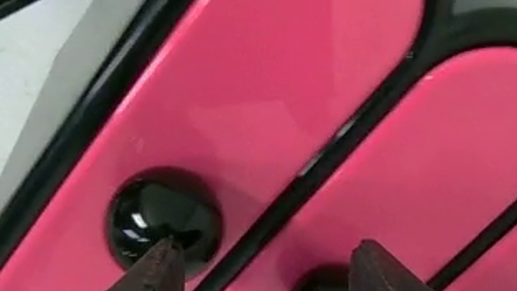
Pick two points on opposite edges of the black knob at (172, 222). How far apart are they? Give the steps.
Real size ≈ 2.8 cm
Endpoints: (110, 213), (222, 230)
Size in the image = √((222 − 110)² + (230 − 213)²) = 113 px
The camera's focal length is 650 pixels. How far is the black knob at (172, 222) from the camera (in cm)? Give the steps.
Depth = focal length × real size / size in the image = 650 × 2.8 / 113 = 16.1 cm
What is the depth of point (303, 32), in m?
0.16
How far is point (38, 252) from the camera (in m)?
0.18
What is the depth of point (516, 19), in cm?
16.6
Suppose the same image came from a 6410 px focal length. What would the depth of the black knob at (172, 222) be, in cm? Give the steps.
Depth = focal length × real size / size in the image = 6410 × 2.8 / 113 = 158.8 cm
